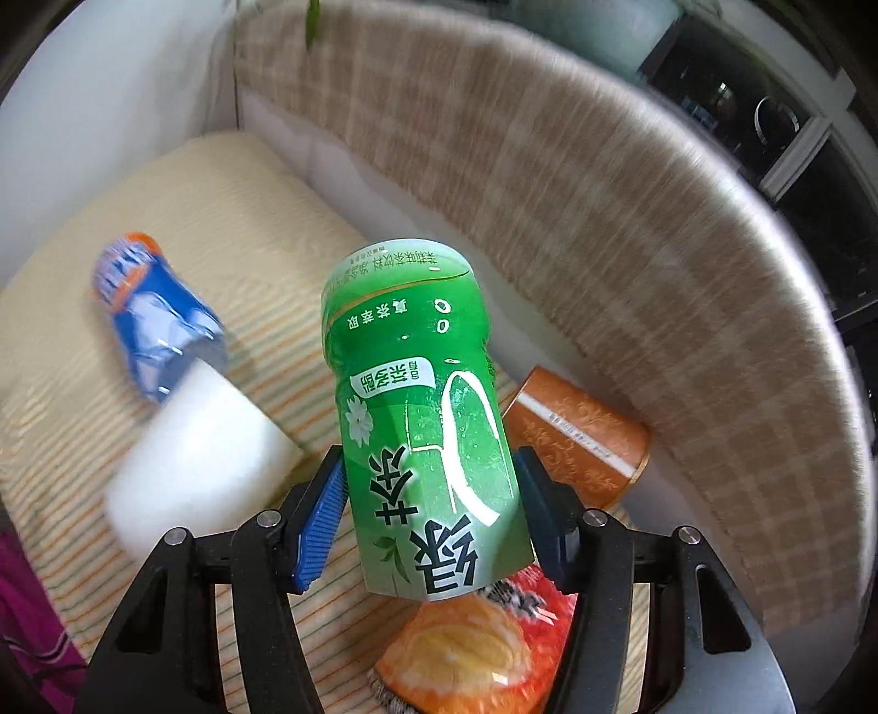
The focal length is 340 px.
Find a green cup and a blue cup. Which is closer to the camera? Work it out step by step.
Green cup: pixel (423, 407), depth ≈ 9.9 cm
Blue cup: pixel (154, 319), depth ≈ 14.4 cm
Depths: 9.9 < 14.4
Closer to the camera: green cup
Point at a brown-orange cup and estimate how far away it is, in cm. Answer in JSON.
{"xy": [577, 434], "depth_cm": 18.9}
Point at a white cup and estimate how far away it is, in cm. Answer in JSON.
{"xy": [198, 462], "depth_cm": 12.2}
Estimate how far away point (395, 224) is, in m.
0.272
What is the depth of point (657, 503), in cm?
22.3
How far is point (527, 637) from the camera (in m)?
0.108
